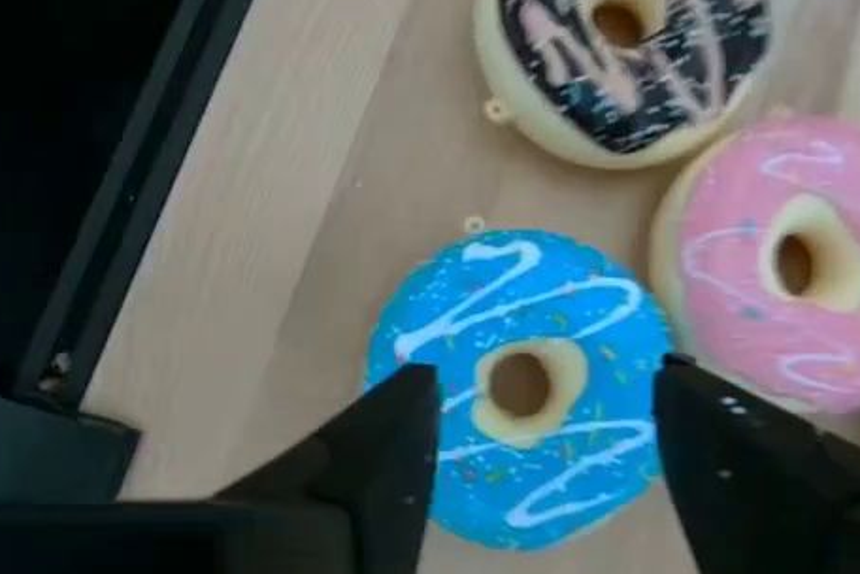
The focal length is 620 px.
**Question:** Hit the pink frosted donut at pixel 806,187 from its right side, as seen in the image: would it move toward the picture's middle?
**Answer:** yes

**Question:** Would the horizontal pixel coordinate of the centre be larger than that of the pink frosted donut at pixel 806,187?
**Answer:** no

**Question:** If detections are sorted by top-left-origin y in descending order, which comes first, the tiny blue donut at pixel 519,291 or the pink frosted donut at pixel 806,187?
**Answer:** the tiny blue donut

